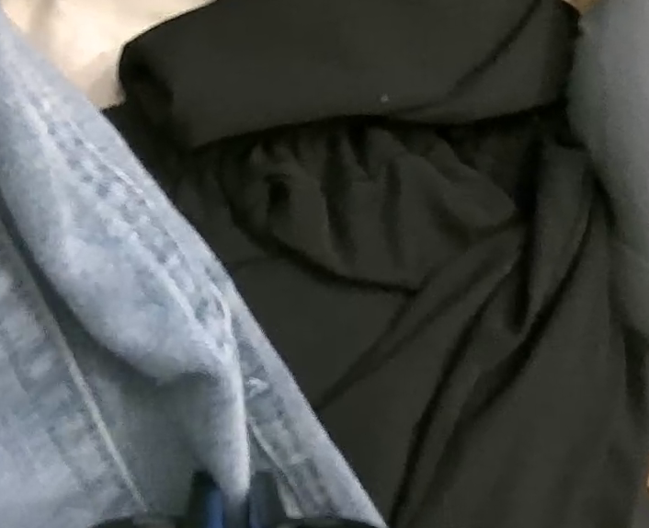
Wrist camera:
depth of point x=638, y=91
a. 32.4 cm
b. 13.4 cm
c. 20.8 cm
c. 20.8 cm
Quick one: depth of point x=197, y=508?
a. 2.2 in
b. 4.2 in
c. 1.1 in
b. 4.2 in
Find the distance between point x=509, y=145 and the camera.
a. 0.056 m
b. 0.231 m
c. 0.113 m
b. 0.231 m
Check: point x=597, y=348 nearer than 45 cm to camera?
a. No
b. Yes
b. Yes
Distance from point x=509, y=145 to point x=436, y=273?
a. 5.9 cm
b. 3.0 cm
a. 5.9 cm
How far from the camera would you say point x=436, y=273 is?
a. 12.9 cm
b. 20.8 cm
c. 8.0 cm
b. 20.8 cm
